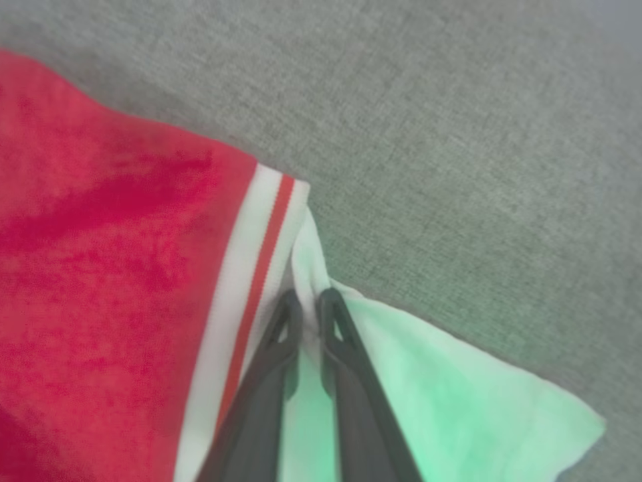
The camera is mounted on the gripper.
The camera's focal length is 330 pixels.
Query: Along the viewing direction, how far away is the surface at column 408, row 258?
[A] 6 cm
[B] 11 cm
[C] 21 cm
Result: B
Query: I'm wondering how far the surface at column 455, row 156 is from the surface at column 522, row 31.
[A] 3 cm
[B] 5 cm
Result: B
Query: the depth at the surface at column 491, row 274?
[A] 53 cm
[B] 12 cm
[C] 32 cm
[D] 20 cm
Result: B
